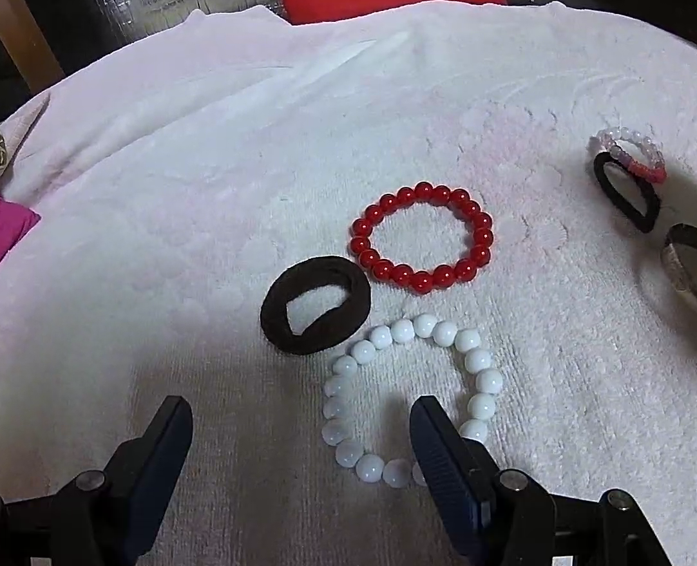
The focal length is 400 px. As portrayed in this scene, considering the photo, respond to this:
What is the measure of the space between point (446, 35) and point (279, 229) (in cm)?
32.4

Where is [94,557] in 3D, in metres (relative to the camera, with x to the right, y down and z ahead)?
(-0.042, 0.047, 0.045)

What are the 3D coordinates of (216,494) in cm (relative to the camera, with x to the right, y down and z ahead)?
(-4.4, 7.3, 11.7)

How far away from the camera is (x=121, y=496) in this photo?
62 millimetres

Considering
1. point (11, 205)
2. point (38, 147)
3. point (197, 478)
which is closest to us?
point (197, 478)

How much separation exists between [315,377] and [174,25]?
91.5 cm

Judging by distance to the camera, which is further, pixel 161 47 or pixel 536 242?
pixel 161 47

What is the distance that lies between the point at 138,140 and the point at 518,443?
42.1 centimetres

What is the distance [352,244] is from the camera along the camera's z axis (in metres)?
0.18

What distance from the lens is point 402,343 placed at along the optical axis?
14.6 centimetres

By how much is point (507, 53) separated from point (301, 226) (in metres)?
0.28

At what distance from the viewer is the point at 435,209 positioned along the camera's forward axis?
7.25 inches

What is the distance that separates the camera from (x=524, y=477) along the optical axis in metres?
0.07

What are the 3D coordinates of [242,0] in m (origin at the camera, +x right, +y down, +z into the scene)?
(-0.210, -0.631, 0.693)

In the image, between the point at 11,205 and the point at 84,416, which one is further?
the point at 11,205

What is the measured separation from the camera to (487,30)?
359 mm

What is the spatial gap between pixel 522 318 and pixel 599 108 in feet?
0.63

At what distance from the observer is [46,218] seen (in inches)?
12.05

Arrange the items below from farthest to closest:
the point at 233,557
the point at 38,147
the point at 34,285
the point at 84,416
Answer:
the point at 38,147, the point at 34,285, the point at 84,416, the point at 233,557

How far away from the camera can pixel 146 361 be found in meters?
0.16

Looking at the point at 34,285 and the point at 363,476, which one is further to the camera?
the point at 34,285

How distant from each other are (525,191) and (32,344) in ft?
0.95

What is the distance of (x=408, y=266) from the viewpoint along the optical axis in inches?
6.45
